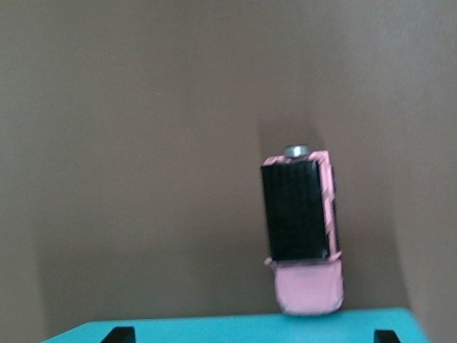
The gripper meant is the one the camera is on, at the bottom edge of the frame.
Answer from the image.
> Which direction and how far sideways to align the fingertips with the jeep @ [303, 226]? Measure in cm.
right 2.5 cm
> How much farther forward along the tool axis is the jeep @ [303, 226] than the fingertips? Measure in cm.
11.8 cm
> wrist cam says up or down from the tool axis for the jeep @ [303, 226]?
up
